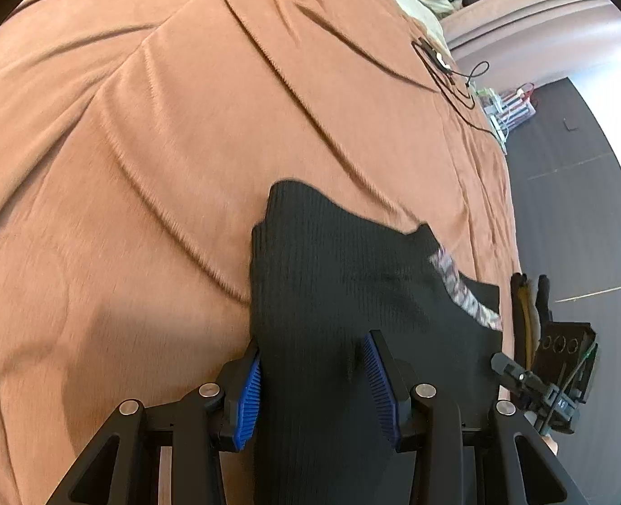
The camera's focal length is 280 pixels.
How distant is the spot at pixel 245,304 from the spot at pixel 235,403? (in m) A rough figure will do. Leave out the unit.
0.05
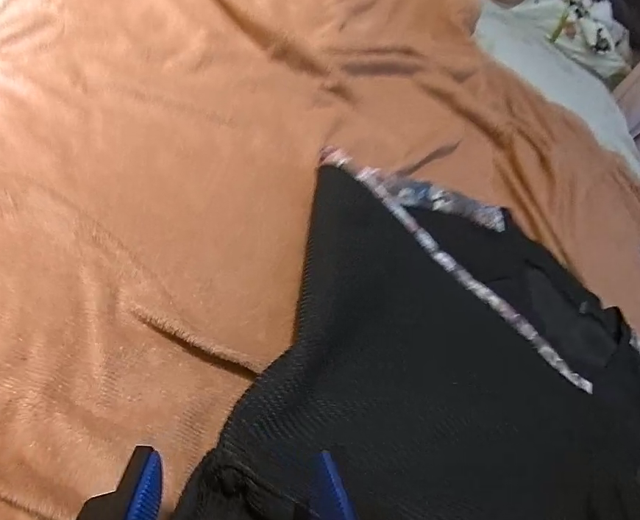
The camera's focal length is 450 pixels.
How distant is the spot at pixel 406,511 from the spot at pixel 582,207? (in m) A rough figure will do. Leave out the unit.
0.40
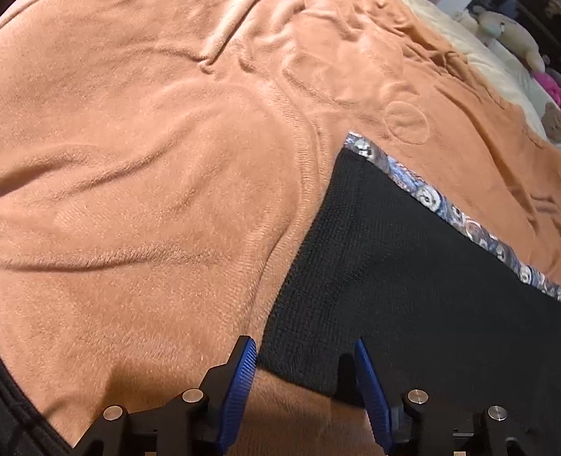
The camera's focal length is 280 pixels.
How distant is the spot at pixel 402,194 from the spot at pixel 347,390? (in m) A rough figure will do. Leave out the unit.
0.14
